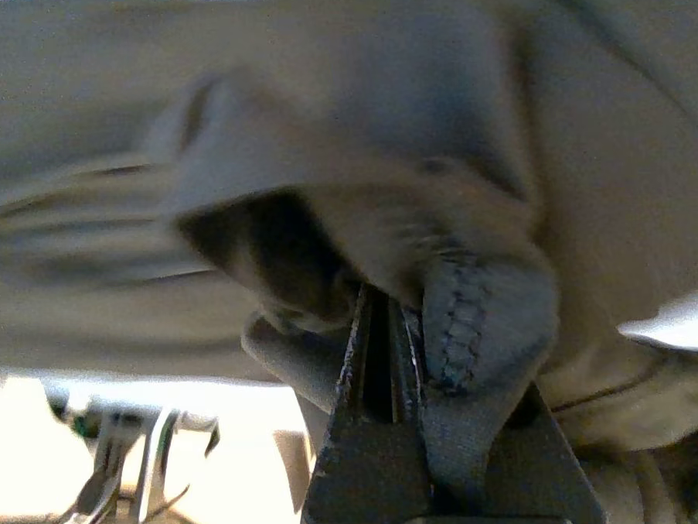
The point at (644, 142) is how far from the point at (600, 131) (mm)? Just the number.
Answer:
20
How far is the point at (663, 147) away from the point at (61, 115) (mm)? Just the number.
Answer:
277
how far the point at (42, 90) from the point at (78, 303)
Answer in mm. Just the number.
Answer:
129
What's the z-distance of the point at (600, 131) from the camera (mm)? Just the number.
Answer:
197
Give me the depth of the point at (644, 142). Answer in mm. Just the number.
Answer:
198
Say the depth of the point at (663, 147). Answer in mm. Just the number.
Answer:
199
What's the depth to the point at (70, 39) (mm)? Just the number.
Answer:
235
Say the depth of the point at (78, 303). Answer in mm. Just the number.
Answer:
316
